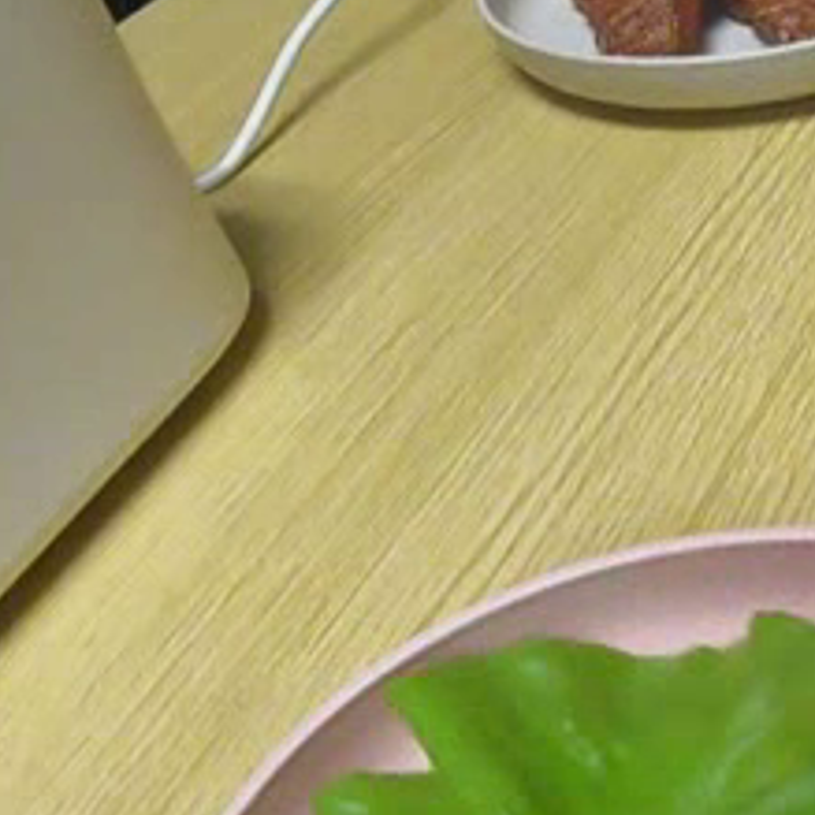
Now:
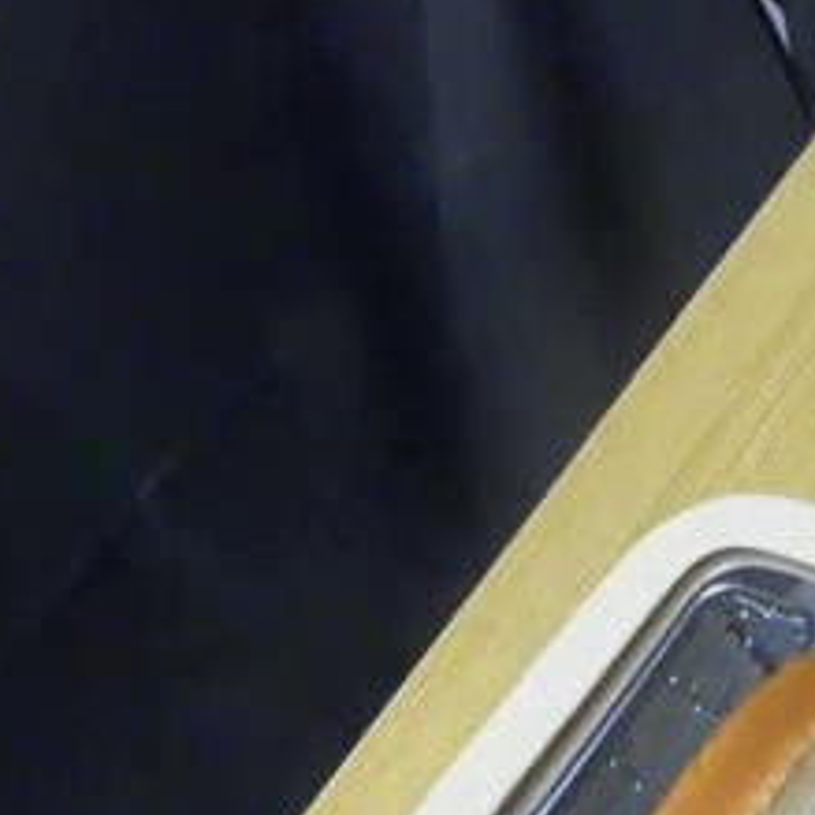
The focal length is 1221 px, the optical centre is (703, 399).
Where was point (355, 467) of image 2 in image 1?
out of view
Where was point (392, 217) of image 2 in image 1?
out of view
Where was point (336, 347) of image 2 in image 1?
out of view
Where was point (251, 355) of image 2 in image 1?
out of view
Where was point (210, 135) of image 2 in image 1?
out of view
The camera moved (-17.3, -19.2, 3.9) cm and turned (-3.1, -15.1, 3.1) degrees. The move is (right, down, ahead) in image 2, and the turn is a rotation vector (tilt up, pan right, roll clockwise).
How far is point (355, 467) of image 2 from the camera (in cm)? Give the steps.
In image 1: out of view, so can't triangulate
Depth by eye: about 85.9 cm
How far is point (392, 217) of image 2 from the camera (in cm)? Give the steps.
In image 1: out of view, so can't triangulate
Depth by eye: about 84.9 cm
